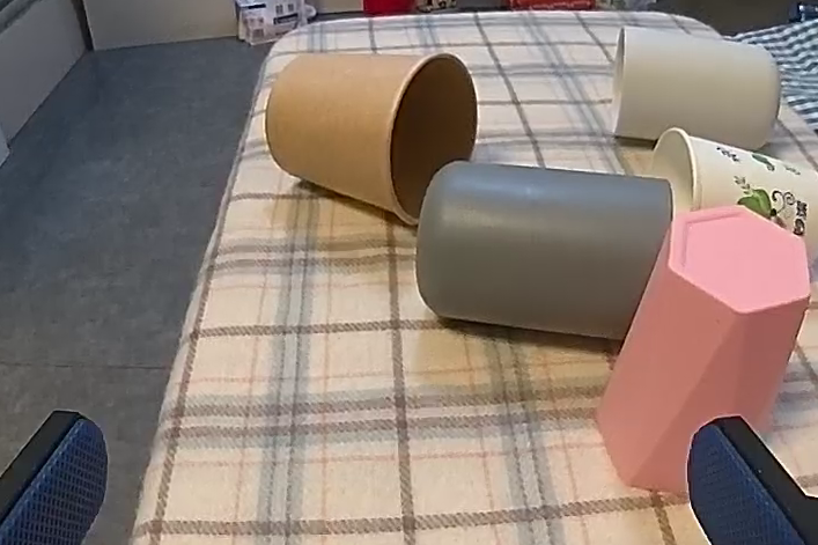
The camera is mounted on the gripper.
(1) First claim: the pink hexagonal cup near (x=720, y=316) is not nearer the camera than the brown paper cup near (x=366, y=129). Second claim: the brown paper cup near (x=366, y=129) is not nearer the camera than the pink hexagonal cup near (x=720, y=316). Which is accurate, the second claim or the first claim?
Solution: the second claim
(2) If this image loads line by line from the bottom up, which of the pink hexagonal cup near (x=720, y=316) or the brown paper cup near (x=366, y=129) appears on screen first?
Solution: the pink hexagonal cup
(3) In a nearest-first ordering of the pink hexagonal cup near (x=720, y=316) and the brown paper cup near (x=366, y=129) by distance from the camera, would placing the brown paper cup near (x=366, y=129) second be correct or wrong?
Solution: correct
(4) Scanning sideways across the image, starting from which edge, left or right, would the pink hexagonal cup near (x=720, y=316) turn up sooner?
Solution: right
(5) Which of the pink hexagonal cup near (x=720, y=316) or the brown paper cup near (x=366, y=129) does not have the other one to its right, from the camera's view?
Solution: the pink hexagonal cup
